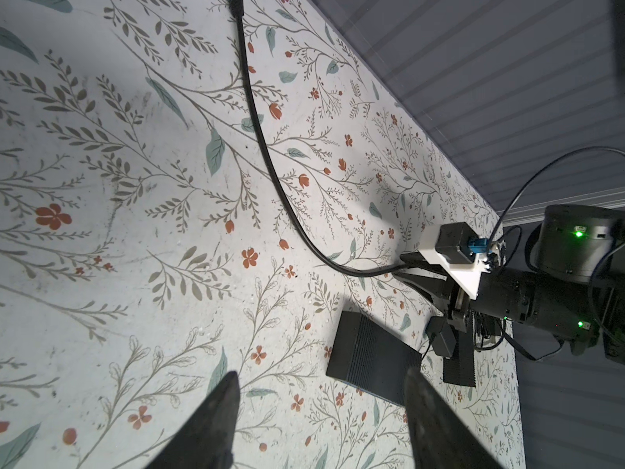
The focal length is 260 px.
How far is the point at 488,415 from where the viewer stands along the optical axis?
53.0 cm

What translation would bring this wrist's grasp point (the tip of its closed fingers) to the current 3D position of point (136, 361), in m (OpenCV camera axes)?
(-0.118, 0.027, 0.083)

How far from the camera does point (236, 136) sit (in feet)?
0.819

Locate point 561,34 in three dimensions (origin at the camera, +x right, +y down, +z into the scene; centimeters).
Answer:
(36.3, -27.2, 37.0)

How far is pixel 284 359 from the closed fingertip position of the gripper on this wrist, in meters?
0.167

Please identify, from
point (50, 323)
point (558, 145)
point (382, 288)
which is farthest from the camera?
point (558, 145)

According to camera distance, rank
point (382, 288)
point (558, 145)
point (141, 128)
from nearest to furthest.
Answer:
point (141, 128) < point (382, 288) < point (558, 145)

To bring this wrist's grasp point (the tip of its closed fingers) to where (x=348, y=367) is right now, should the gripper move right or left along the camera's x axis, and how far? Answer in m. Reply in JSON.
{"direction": "right", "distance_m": 0.034}

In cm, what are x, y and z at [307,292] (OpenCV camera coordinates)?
(-0.4, 5.7, 27.6)

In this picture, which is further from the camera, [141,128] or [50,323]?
[141,128]

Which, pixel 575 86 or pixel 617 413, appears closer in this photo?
pixel 575 86

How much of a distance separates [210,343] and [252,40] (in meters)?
0.279

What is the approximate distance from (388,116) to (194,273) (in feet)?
1.274

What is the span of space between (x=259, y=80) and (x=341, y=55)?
166mm

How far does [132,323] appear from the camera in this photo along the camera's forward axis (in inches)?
7.01

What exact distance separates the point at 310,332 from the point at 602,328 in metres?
0.277

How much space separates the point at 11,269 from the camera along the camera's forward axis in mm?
148

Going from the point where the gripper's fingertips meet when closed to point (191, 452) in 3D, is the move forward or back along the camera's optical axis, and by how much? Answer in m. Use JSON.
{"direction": "back", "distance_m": 0.032}

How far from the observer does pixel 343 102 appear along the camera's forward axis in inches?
14.33

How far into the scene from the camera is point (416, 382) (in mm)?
84

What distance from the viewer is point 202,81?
0.771ft

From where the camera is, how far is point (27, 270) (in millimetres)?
152

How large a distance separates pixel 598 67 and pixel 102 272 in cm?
68.4

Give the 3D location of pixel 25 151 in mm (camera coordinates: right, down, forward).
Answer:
(-166, -45, 158)

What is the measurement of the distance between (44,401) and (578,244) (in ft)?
1.361

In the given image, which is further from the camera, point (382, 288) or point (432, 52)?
point (432, 52)

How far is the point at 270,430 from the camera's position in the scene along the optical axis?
228mm
